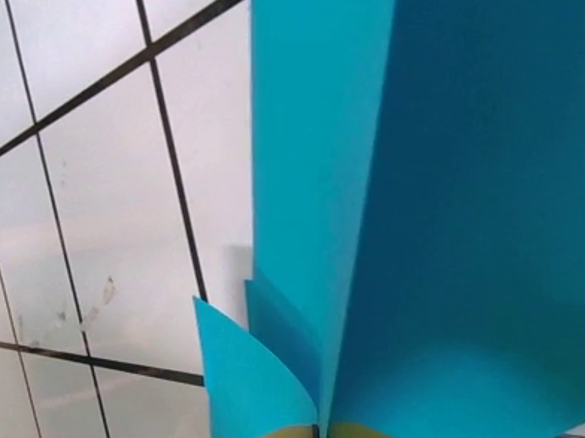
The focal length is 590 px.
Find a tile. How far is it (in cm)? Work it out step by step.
Location: (108, 161)
Edge pixels: (94, 99), (154, 365)
Span in the image = √((154 − 94)² + (365 − 99)²) = 273 px
Physical span ≈ 9.4 cm
Depth = focal length × physical span / span in the image = 590 × 9.4 / 273 = 20.3 cm
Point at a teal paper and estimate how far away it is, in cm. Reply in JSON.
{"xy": [257, 397], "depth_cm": 15.8}
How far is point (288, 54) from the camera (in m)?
0.128
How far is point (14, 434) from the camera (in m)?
0.371
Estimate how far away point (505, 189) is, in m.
0.095
